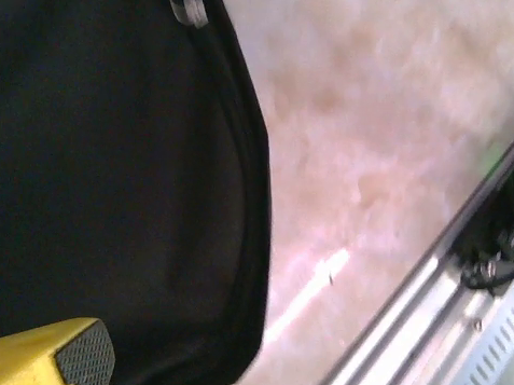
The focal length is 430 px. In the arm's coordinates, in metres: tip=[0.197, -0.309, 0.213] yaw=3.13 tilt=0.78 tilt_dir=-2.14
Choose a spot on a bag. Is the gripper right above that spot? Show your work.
Bag: pixel (109, 142)
Going straight down, the gripper lands at: (178, 296)
Error right in the image ≈ -0.045 m
Error up in the image ≈ 0.086 m
Image right, in the arm's axes = (cos(yaw), sin(yaw)) = (cos(3.13), sin(3.13)) = (-1.000, 0.012)
Image up, in the arm's axes = (-sin(yaw), cos(yaw)) = (-0.012, -1.000)
Move = error right · image right + error up · image up = -0.045 · (-1.000, 0.012) + 0.086 · (-0.012, -1.000) = (0.044, -0.087) m
New position = tip + move = (0.197, -0.309) + (0.044, -0.087) = (0.241, -0.396) m
Length of the move = √(0.044² + (-0.087)²) = 0.097 m
Lined up (within 0.02 m)? 0.097 ≥ 0.02, so no
